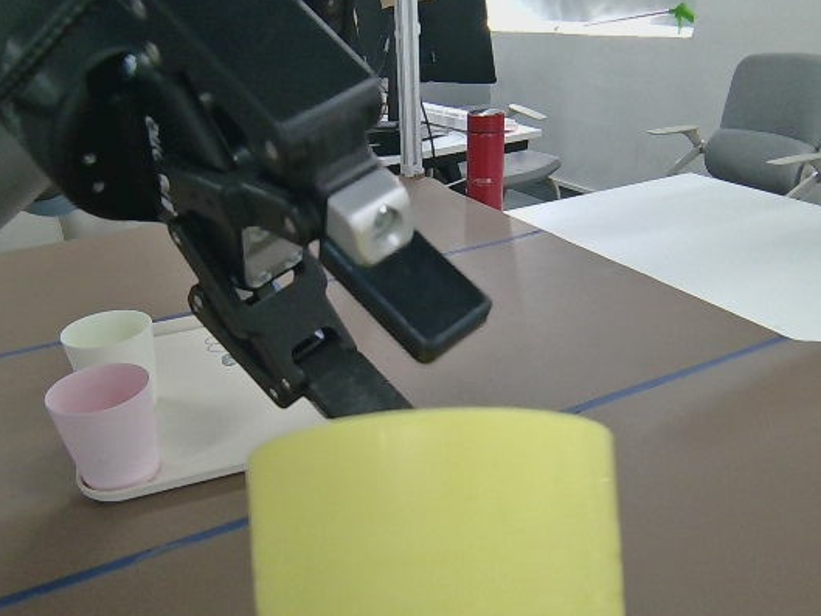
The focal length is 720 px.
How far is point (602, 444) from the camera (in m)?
0.13
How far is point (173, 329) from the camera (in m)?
0.82
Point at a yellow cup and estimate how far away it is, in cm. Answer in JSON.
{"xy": [436, 564], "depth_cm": 11.3}
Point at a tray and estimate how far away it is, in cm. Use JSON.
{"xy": [216, 416], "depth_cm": 65.4}
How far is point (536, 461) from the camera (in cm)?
11.9
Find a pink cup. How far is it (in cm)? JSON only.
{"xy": [103, 413], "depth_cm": 51.8}
